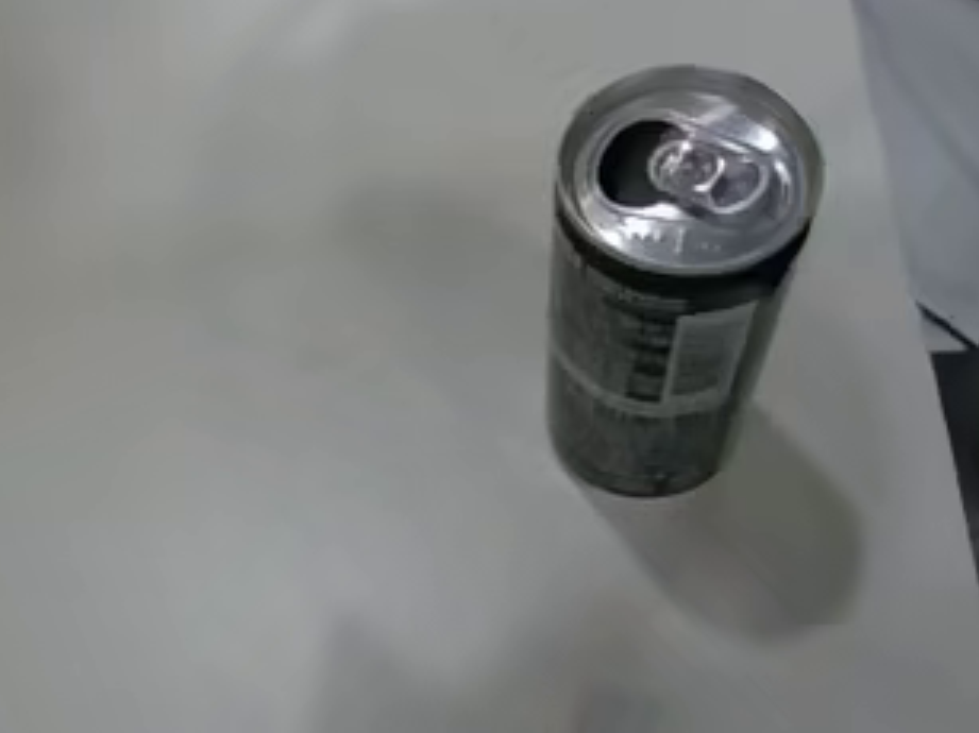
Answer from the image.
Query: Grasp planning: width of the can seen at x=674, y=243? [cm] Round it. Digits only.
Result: 5
